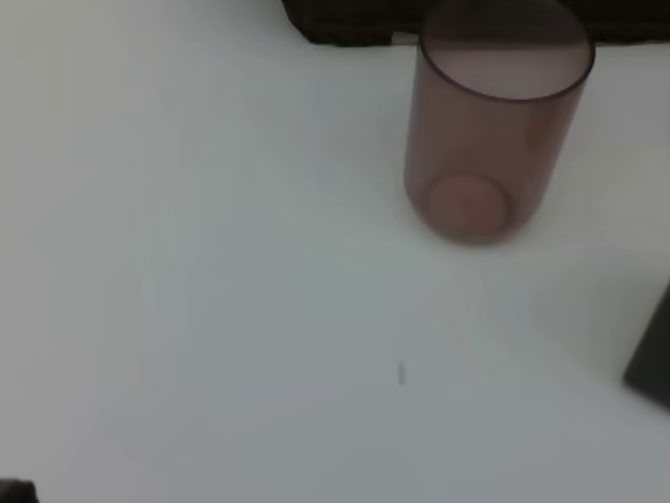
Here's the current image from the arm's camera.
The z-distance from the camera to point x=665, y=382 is 40 centimetres.
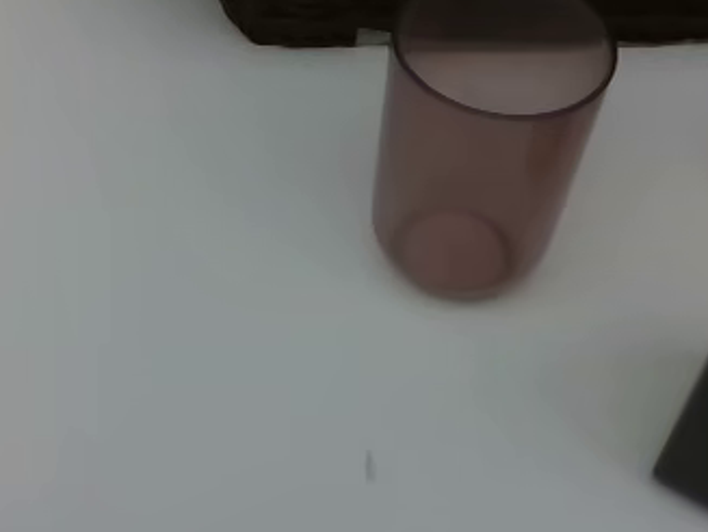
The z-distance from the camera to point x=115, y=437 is 41 centimetres.
